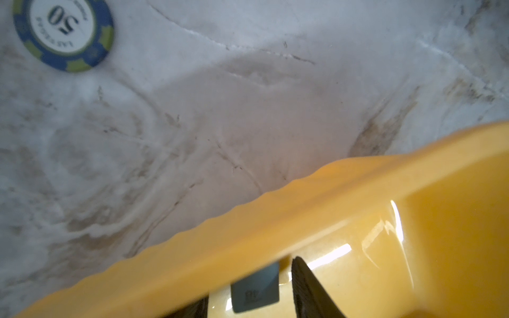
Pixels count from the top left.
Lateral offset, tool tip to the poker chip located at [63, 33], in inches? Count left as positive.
3.3
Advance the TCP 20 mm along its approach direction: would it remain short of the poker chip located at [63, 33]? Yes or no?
Yes.
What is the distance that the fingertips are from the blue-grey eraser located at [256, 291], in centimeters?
1.1
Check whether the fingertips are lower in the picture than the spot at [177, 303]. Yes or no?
No.
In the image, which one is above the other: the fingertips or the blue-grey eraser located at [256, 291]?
The fingertips.
